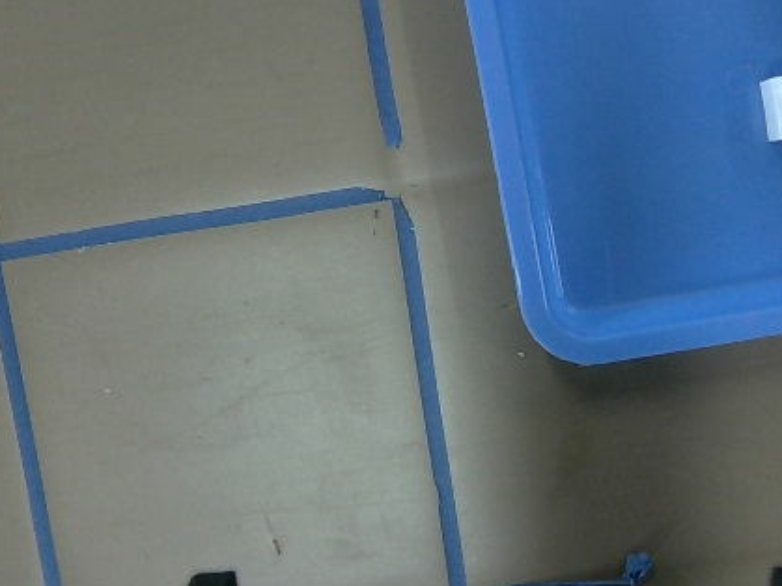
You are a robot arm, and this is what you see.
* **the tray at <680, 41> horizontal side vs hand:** Right.
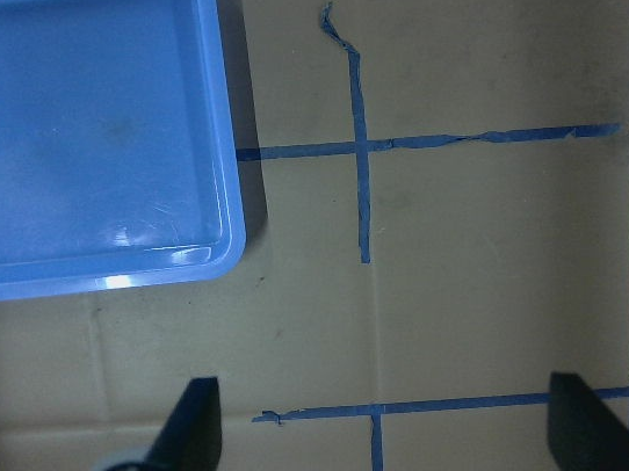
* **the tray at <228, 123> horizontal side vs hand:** Left.
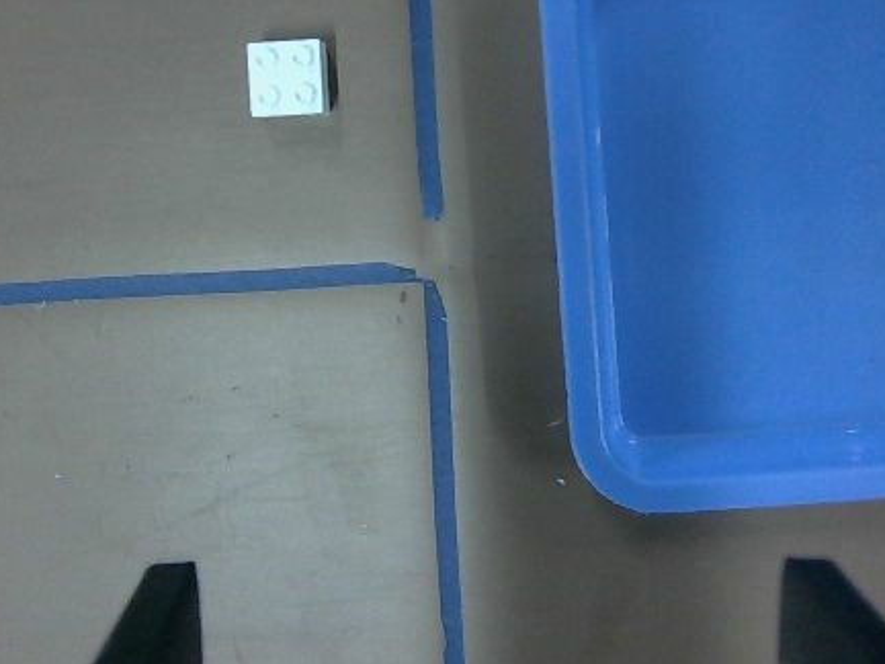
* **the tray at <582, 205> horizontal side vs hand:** Right.
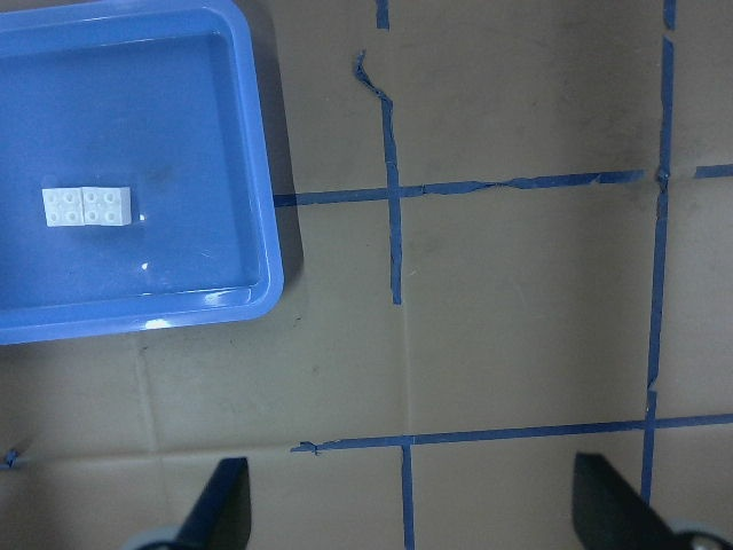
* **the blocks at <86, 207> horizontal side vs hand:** Left.
